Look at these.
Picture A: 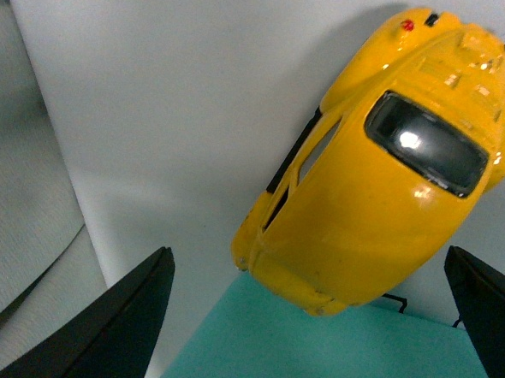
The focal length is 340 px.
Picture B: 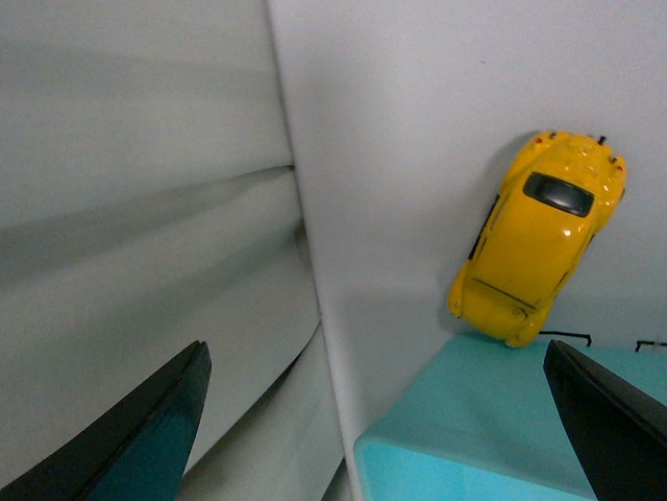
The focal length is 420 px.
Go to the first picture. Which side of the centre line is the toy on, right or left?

right

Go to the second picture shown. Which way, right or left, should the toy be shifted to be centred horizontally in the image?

left

